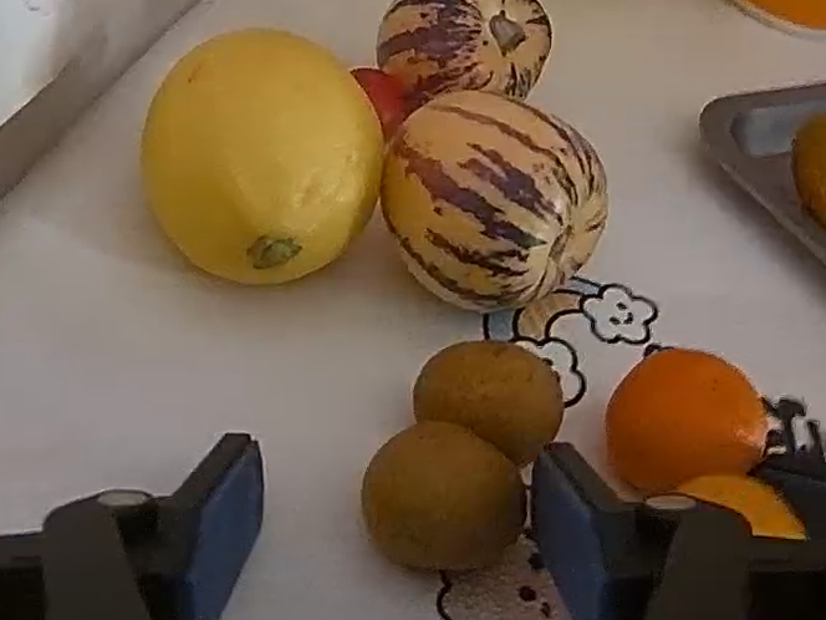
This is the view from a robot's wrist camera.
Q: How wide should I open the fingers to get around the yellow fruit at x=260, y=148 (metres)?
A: 0.051 m
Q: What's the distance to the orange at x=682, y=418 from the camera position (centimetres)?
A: 17.5 cm
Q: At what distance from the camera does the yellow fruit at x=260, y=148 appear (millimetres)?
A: 187 mm
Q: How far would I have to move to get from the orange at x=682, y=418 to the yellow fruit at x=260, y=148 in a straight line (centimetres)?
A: 10.1 cm
